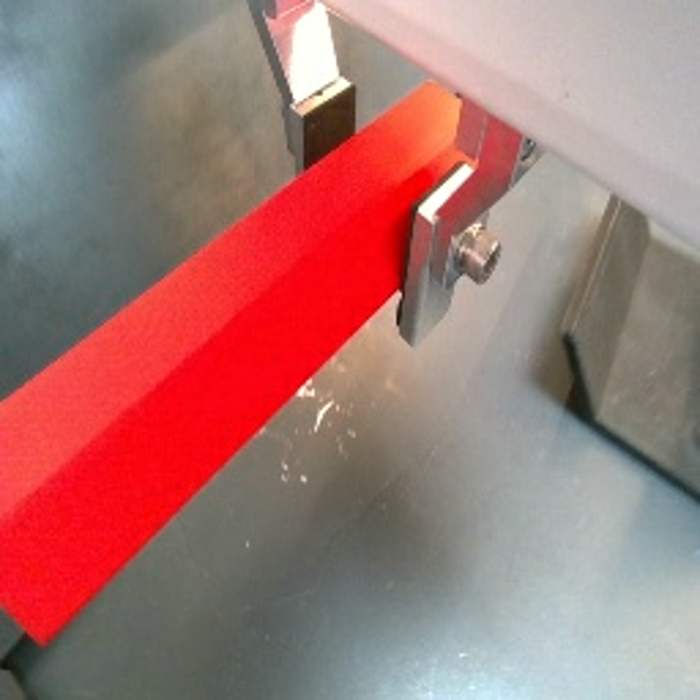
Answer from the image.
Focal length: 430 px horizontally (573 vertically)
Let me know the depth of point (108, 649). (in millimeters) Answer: 156mm.
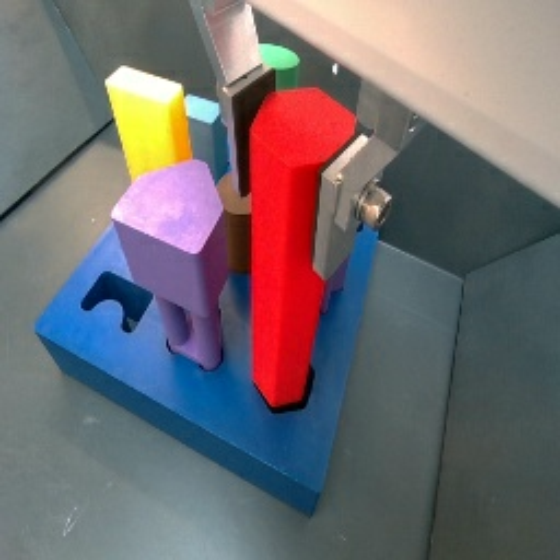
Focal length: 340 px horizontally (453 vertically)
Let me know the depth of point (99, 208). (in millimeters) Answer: 388mm.
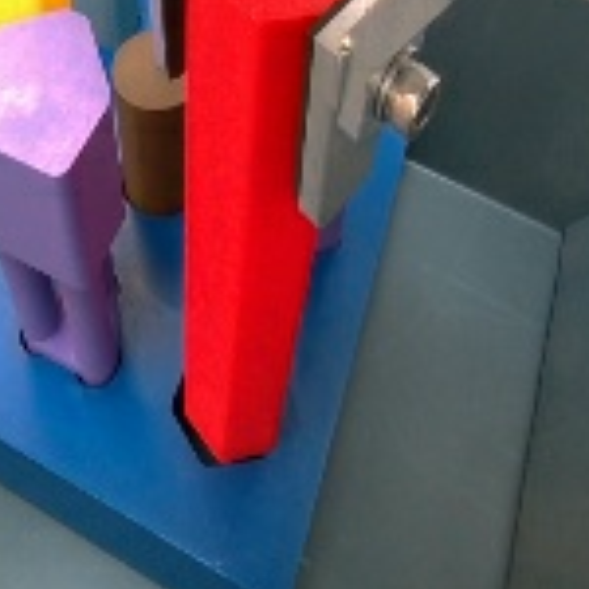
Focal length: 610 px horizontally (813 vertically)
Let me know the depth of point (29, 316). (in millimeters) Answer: 226mm.
